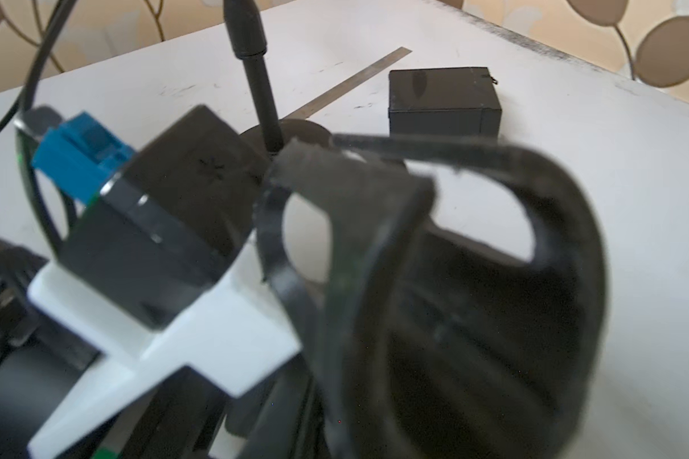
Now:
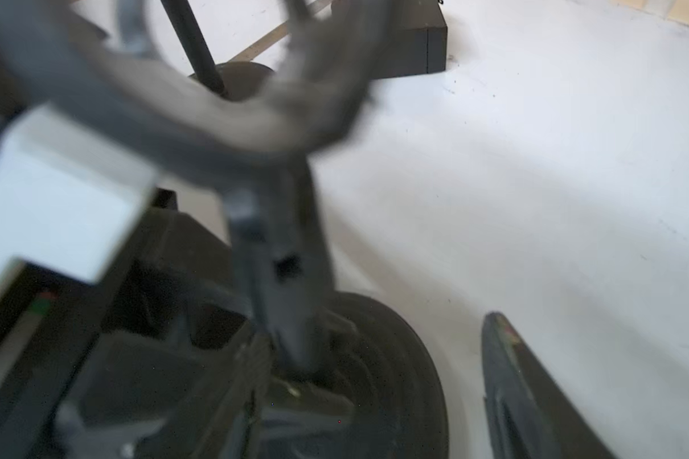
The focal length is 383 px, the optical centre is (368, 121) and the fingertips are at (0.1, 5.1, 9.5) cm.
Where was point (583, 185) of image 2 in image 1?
[640, 292]
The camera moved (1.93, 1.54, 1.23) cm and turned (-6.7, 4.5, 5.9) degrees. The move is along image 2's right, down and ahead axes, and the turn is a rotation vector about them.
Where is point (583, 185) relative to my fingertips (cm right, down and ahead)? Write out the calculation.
In image 1: (640, 292)
Lens distortion: small, but non-square pixels can throw off triangulation
Depth ≈ 26.5 cm
Right of the camera ≈ 14.9 cm
Down from the camera ≈ 4.2 cm
Offset = (right, down, depth) - fingertips = (14.9, 4.2, 26.5) - (0.1, 5.1, 9.5) = (14.8, -0.9, 17.0) cm
If I closed now, would that point be between the fingertips? no
